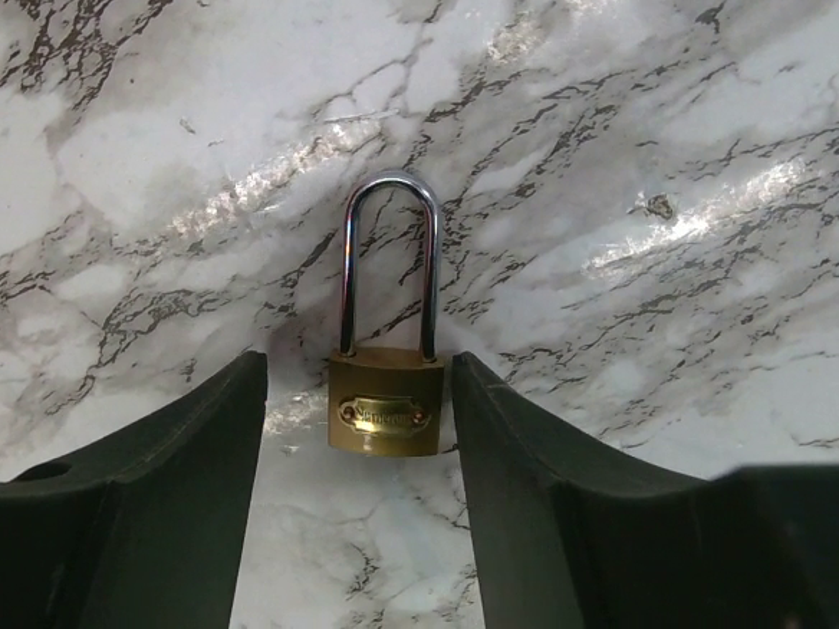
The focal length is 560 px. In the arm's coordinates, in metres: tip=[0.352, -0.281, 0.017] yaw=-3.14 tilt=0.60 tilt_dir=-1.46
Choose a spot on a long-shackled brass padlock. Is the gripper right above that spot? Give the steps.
Long-shackled brass padlock: at (384, 412)
Where the gripper would land: (359, 362)
Offset right in the picture ≈ 0.007 m
Offset up in the picture ≈ -0.013 m
Picture right, in the arm's axes = (cos(yaw), sin(yaw)) = (cos(-3.14), sin(-3.14)) = (-1.000, -0.002)
Picture up, in the arm's axes = (-sin(yaw), cos(yaw)) = (0.002, -1.000)
Move = offset right × picture right + offset up × picture up = 0.007 × (-1.000, -0.002) + (-0.013) × (0.002, -1.000) = (-0.007, 0.013) m
Target = tip + move = (0.352, -0.281) + (-0.007, 0.013) = (0.345, -0.268) m
Distance to move = √((-0.007)² + 0.013²) = 0.015 m
Lined up (within 0.02 m)? 0.015 < 0.02, so yes
